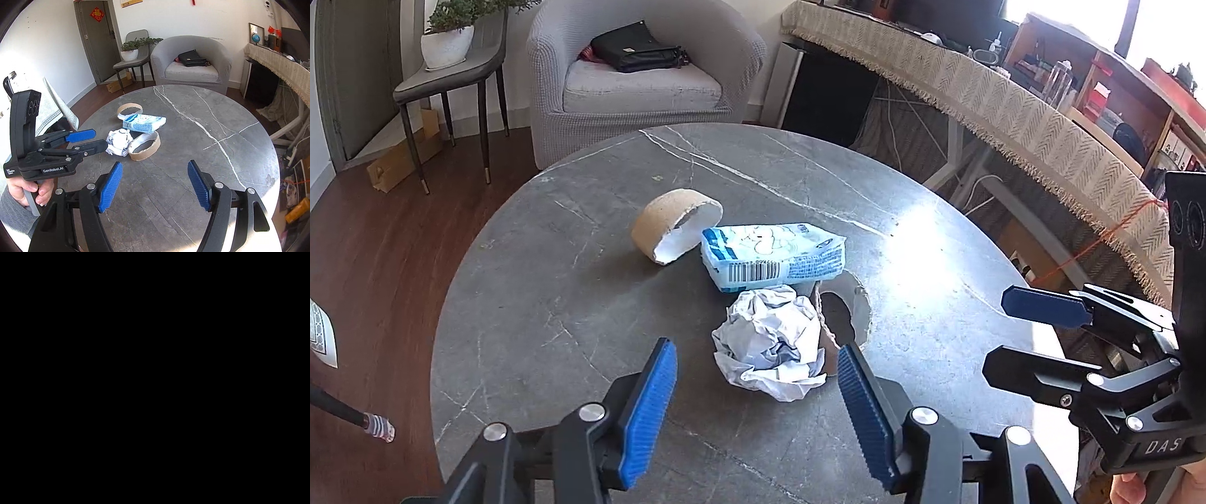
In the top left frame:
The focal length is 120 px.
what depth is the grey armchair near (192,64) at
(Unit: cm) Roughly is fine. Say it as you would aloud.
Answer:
Ninety-seven centimetres
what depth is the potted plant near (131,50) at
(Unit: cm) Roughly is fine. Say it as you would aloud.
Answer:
One hundred twelve centimetres
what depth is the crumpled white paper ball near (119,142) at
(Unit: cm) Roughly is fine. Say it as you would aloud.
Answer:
Nineteen centimetres
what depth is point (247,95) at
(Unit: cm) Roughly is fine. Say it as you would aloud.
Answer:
One hundred nine centimetres
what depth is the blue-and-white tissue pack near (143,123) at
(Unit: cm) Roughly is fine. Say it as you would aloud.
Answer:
Twenty-one centimetres
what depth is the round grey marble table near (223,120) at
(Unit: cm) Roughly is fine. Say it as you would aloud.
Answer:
Twenty-three centimetres
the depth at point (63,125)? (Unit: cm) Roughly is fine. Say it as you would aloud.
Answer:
One hundred nine centimetres
